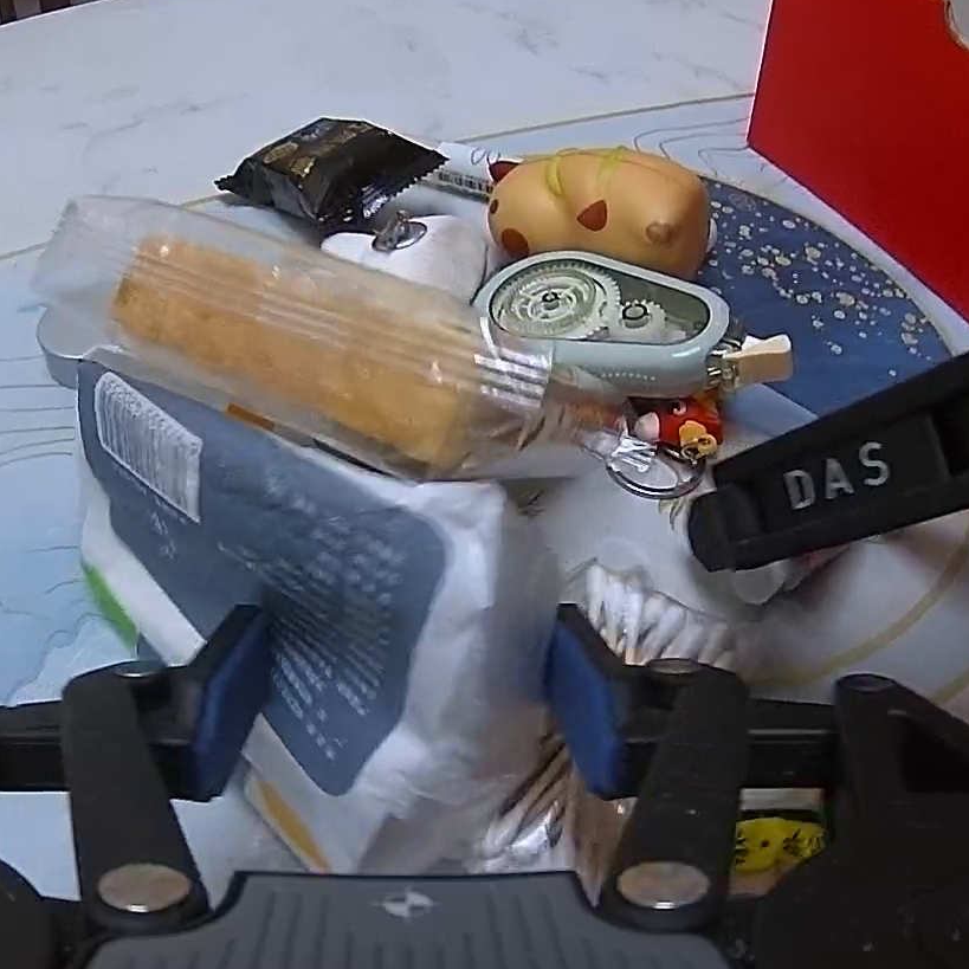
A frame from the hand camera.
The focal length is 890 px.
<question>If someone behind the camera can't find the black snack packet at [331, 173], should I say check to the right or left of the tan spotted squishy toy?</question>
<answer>Left.</answer>
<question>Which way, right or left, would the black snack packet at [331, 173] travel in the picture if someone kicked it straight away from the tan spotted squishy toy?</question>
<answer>Left.</answer>
